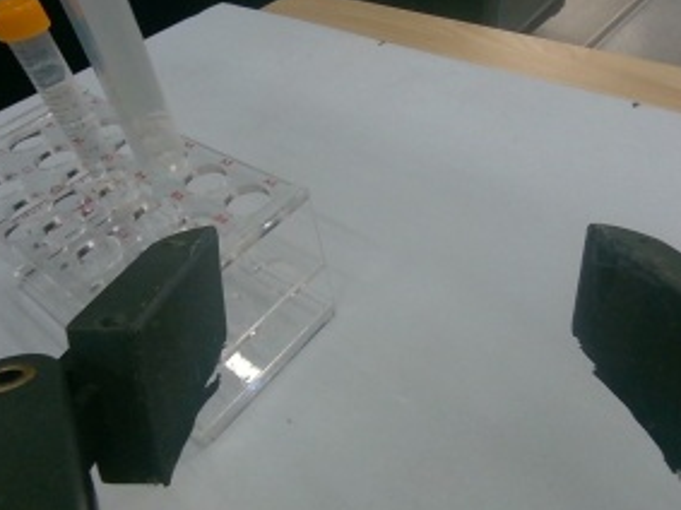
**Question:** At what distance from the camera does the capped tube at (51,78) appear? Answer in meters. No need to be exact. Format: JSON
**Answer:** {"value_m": 0.22}

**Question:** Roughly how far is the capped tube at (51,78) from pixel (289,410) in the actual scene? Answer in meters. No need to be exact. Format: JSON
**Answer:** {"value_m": 0.17}

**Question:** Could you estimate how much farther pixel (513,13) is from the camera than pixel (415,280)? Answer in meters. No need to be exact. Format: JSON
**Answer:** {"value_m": 1.32}

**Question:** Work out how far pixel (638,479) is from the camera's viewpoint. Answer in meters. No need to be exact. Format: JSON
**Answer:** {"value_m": 0.17}

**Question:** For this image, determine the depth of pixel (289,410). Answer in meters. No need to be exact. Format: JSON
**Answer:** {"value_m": 0.21}

